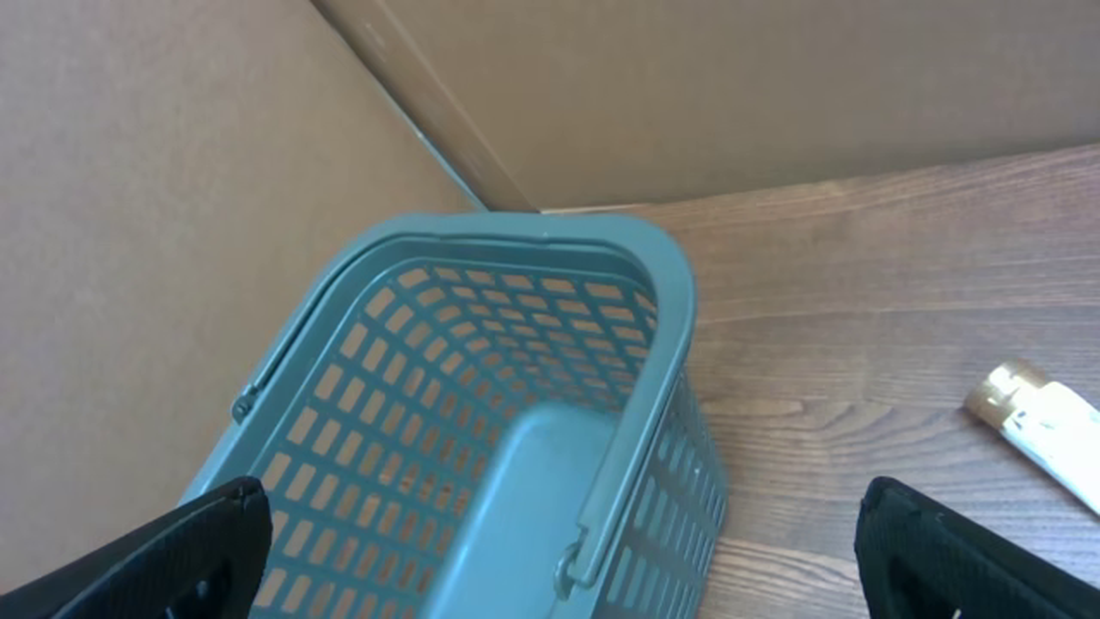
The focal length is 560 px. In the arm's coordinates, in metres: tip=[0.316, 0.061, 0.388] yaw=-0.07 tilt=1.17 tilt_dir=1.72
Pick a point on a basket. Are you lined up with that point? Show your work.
Basket: pixel (487, 334)
Spot straight below the gripper: below the image
Gap right in the image ≈ -0.185 m
Gap up in the image ≈ 0.250 m
Image right, in the arm's axes = (cos(yaw), sin(yaw)) = (cos(-0.07), sin(-0.07)) = (0.998, -0.070)
Image up, in the arm's axes = (-sin(yaw), cos(yaw)) = (0.070, 0.998)
Move = gap right × image right + gap up × image up = -0.185 × (0.998, -0.070) + 0.250 × (0.070, 0.998) = (-0.167, 0.262) m
Target = tip + move = (0.316, 0.061) + (-0.167, 0.262) = (0.149, 0.323) m
Distance to move = √((-0.167)² + 0.262²) = 0.311 m
Lined up (within 0.02 m)? 0.311 ≥ 0.02, so no
